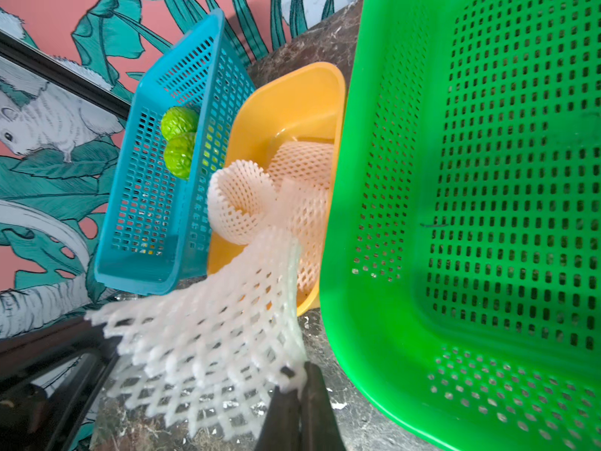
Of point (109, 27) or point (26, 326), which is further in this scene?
point (26, 326)

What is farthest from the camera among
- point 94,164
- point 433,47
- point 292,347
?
point 94,164

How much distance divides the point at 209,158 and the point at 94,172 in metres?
0.469

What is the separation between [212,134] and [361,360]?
281 millimetres

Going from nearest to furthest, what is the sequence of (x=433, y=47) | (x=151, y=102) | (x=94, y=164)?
(x=433, y=47), (x=151, y=102), (x=94, y=164)

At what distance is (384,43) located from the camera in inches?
7.34

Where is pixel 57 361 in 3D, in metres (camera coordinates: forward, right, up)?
(0.098, -0.097, -0.050)

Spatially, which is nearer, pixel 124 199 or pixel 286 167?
pixel 286 167

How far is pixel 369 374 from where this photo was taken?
0.462 ft

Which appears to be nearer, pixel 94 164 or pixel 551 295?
pixel 551 295

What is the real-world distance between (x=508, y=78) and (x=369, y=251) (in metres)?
0.180

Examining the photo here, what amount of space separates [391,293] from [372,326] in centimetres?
4.3

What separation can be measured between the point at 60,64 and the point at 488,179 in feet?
2.576

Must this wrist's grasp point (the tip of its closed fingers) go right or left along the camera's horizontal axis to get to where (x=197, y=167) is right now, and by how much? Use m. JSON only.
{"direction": "left", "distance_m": 0.116}

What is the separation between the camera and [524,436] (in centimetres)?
10.9

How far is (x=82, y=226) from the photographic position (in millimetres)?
560

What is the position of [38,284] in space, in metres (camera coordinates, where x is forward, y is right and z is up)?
(0.497, -0.525, -0.111)

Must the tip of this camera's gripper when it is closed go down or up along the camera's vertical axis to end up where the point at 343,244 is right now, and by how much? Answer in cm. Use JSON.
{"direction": "up", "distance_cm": 4.1}

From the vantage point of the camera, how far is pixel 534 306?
17.4cm

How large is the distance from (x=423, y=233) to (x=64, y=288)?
0.693m

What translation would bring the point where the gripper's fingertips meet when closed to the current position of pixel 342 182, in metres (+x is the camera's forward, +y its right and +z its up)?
(0.080, 0.029, 0.080)

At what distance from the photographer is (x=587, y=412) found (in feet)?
0.415

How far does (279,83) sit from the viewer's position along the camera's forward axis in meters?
0.295

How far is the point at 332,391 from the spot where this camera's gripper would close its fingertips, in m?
0.185

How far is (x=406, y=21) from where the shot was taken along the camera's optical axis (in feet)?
0.687

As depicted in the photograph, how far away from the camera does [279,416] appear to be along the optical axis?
0.214ft

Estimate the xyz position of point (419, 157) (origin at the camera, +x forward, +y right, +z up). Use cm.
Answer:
(23.4, 10.9, 5.8)
